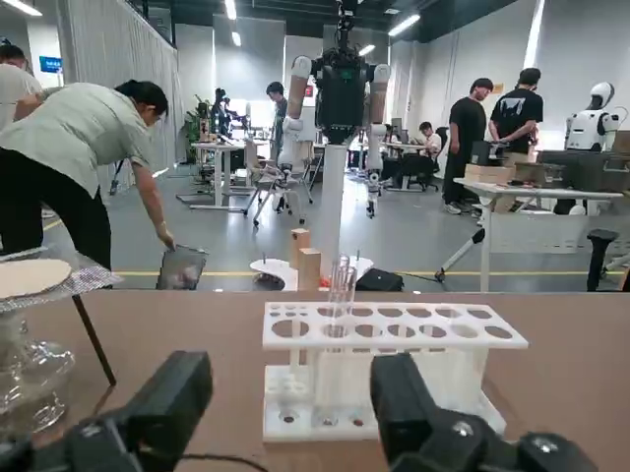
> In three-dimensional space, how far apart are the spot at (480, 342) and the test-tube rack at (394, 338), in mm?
71 millimetres
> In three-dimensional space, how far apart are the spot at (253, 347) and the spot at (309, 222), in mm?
3758 millimetres
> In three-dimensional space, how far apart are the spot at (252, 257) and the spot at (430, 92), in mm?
5597 millimetres
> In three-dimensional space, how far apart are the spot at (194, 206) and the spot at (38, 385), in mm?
4499 millimetres
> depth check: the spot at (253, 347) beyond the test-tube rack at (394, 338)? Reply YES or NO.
YES
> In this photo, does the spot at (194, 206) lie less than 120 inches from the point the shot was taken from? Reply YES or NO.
NO
